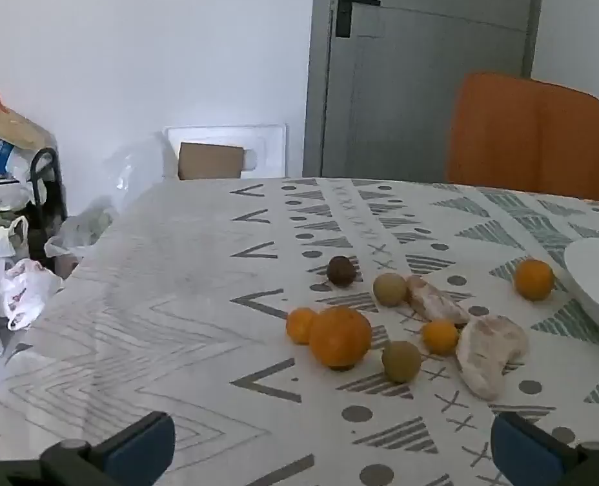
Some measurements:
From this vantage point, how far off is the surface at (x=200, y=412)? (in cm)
27.4
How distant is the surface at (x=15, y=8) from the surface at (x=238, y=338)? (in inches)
75.6
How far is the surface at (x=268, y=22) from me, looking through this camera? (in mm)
1659
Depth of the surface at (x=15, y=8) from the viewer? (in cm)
151.8
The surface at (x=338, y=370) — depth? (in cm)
31.5
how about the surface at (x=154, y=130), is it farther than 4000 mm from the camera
no
